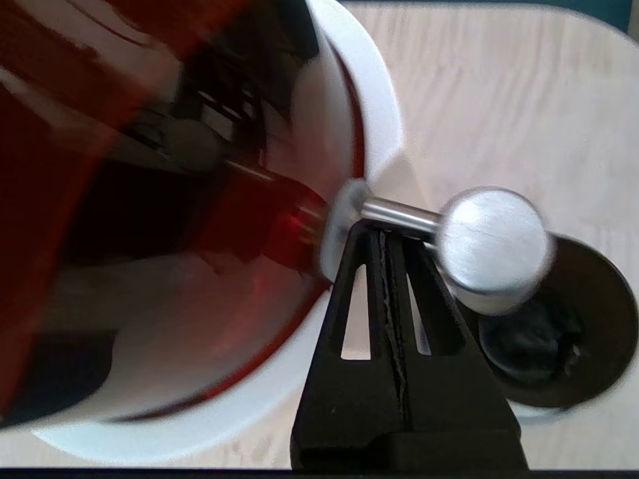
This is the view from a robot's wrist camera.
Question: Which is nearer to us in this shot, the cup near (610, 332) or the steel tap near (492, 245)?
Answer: steel tap

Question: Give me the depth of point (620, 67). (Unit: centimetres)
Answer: 36.9

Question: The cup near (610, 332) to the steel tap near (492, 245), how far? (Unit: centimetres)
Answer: 12.1

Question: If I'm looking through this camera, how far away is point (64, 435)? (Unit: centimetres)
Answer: 15.8

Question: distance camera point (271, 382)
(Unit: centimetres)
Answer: 14.7

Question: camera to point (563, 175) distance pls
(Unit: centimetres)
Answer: 36.3

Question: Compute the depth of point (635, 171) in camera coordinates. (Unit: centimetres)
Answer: 34.2

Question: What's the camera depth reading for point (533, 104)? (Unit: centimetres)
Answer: 39.2

